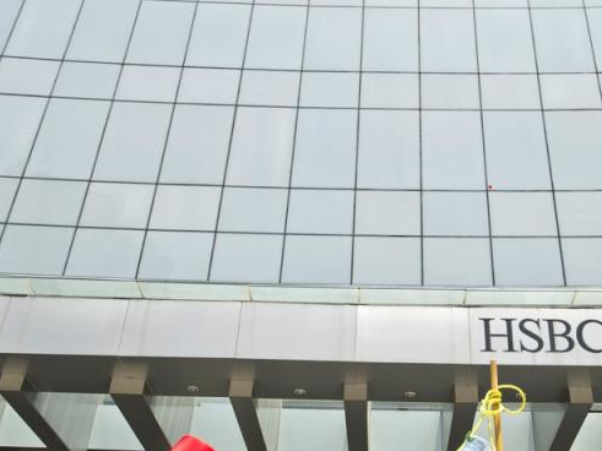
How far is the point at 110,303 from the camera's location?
11067 millimetres

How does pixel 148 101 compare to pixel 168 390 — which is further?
pixel 148 101

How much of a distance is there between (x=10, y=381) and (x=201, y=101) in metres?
7.00

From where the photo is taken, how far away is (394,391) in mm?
10893

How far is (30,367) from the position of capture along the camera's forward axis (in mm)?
11095

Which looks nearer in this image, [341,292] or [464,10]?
[341,292]

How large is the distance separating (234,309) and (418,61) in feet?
26.2

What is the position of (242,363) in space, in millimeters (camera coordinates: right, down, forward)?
(-757, 1816, 10571)

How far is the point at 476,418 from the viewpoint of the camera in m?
11.3

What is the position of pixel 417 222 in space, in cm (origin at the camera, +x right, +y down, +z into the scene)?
(208, -5, 1404)

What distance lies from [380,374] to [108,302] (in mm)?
3804

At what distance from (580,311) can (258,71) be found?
878 cm

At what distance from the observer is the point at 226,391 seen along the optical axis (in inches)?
439

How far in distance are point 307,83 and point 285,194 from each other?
9.32 ft

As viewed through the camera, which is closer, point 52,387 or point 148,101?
point 52,387

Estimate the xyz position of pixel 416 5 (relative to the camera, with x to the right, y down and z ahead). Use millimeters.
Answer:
(2566, -4870, 17558)

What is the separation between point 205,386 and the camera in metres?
11.1

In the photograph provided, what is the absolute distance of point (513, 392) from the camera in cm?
1073

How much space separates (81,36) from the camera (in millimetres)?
17379

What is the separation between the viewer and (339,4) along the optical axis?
17.7 metres

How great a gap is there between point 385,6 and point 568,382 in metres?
10.2
